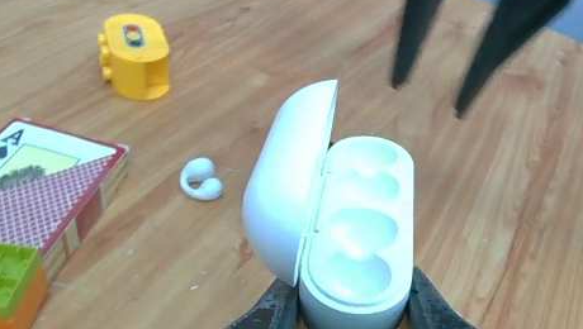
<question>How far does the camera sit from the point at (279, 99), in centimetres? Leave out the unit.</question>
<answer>42.6</answer>
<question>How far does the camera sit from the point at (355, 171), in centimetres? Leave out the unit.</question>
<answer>13.4</answer>
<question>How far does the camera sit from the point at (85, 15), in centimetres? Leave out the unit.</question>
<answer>47.1</answer>
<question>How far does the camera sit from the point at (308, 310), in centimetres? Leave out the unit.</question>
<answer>11.0</answer>
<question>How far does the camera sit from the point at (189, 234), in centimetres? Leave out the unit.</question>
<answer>31.1</answer>
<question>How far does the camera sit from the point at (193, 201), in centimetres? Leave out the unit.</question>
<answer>33.1</answer>
